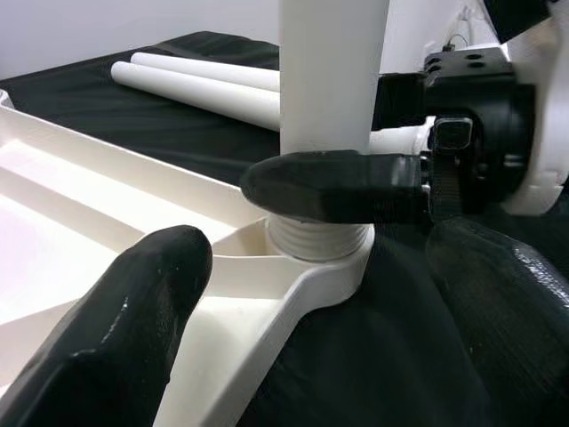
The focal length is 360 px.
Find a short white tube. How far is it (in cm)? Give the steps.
Pixel: (253, 106)
Edges: (192, 105), (201, 77)
Apparent size = √((201 - 192)² + (105 - 77)²) = 29 px
Actual size ≈ 2.7 cm
Depth = focal length · actual size / apparent size = 360 · 2.7 / 29 = 33.5 cm
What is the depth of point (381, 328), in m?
0.168
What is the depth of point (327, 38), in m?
0.115
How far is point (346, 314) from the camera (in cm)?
17.5
